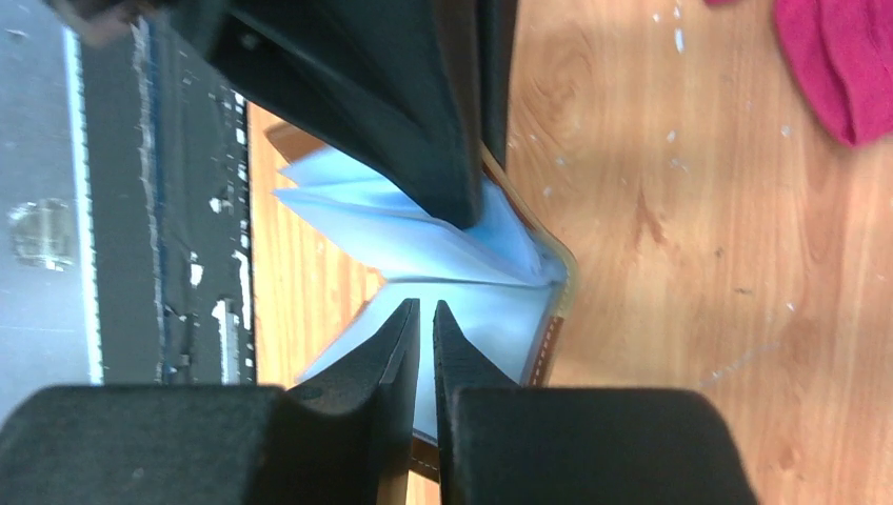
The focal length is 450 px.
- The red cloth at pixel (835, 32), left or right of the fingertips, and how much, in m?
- right: 0.15 meters
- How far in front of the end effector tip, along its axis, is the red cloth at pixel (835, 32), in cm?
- 8 centimeters
